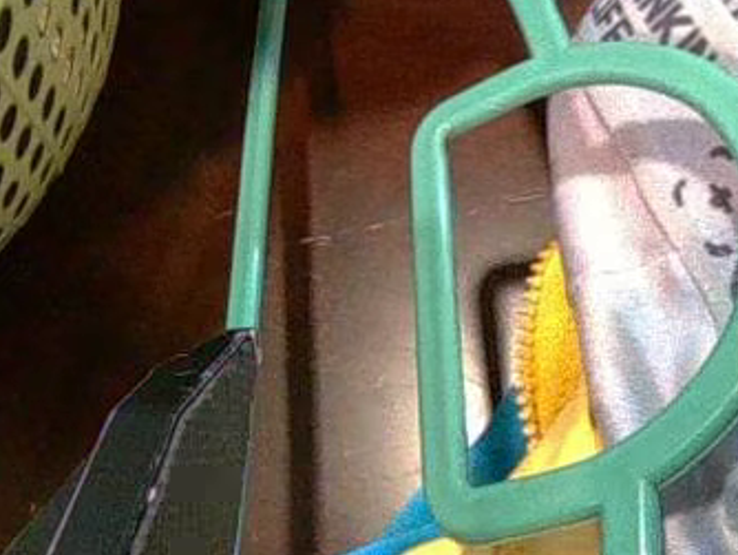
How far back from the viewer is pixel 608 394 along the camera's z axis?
0.412 feet

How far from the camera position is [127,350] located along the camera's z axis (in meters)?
0.220

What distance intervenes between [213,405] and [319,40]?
0.544 ft

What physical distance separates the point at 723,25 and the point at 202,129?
0.456 feet

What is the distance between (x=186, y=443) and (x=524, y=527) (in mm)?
52

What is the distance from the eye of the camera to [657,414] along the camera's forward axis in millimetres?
109

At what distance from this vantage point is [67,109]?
20.7 centimetres

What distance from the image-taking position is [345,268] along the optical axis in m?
0.213

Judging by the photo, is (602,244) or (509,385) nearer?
(602,244)

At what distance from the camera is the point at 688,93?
0.128 m

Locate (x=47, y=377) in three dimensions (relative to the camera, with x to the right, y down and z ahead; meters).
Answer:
(-0.075, 0.023, 0.223)

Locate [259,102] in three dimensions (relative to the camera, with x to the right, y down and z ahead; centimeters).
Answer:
(-2.6, -4.3, 22.2)

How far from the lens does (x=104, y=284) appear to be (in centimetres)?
22.8

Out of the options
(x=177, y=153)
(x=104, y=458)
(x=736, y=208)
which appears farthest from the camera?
(x=177, y=153)

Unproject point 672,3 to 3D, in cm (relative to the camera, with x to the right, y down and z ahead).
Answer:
(5.4, -4.9, 15.6)

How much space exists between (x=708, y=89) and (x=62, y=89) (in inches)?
5.38

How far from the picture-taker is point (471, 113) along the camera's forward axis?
0.153m

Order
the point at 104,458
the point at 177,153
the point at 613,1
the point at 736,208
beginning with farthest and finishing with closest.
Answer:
the point at 177,153 → the point at 613,1 → the point at 736,208 → the point at 104,458

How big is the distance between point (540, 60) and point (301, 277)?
3.46 inches

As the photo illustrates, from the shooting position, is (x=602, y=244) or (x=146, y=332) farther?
(x=146, y=332)

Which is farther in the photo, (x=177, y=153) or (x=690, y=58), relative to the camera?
(x=177, y=153)

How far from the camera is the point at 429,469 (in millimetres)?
133

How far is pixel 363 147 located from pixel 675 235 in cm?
10.6
